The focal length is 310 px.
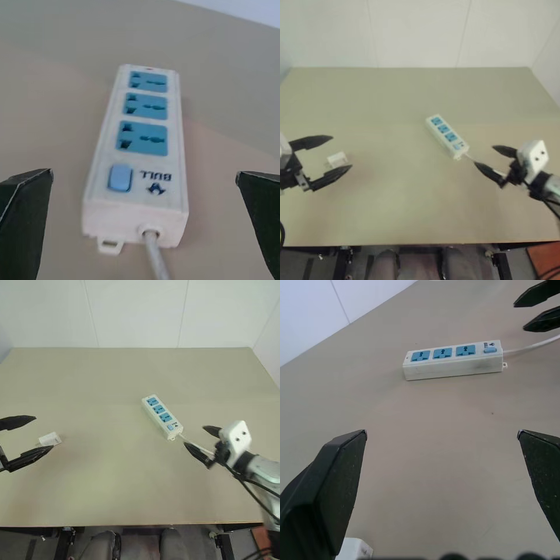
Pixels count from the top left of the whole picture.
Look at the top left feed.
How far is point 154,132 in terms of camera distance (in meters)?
0.228

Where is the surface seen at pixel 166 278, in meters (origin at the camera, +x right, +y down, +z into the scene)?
(0.015, 0.080, 0.175)

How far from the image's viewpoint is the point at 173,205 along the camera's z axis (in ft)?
0.573

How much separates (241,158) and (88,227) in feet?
0.550

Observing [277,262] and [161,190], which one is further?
[161,190]

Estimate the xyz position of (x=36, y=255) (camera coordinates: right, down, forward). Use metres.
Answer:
(-0.029, 0.032, 0.082)

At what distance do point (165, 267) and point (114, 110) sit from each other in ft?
0.403

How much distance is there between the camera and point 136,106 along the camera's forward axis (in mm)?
253

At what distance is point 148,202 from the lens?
174 mm

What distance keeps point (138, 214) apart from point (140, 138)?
6.4cm

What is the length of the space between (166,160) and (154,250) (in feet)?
0.189

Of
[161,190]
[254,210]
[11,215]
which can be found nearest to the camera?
[11,215]

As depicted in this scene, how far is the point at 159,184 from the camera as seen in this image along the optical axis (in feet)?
0.609

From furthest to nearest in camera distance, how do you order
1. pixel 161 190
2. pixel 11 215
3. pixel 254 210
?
pixel 161 190, pixel 254 210, pixel 11 215

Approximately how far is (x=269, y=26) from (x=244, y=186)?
23.16 inches

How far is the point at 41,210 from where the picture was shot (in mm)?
90

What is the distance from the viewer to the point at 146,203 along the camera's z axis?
0.173 metres

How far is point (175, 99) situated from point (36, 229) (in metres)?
0.208

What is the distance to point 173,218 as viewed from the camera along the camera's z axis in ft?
0.574

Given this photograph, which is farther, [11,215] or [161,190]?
[161,190]

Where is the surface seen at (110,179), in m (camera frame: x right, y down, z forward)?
(-0.017, 0.024, 0.180)

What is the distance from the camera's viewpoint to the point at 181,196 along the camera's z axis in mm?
181

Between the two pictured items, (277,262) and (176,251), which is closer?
(277,262)
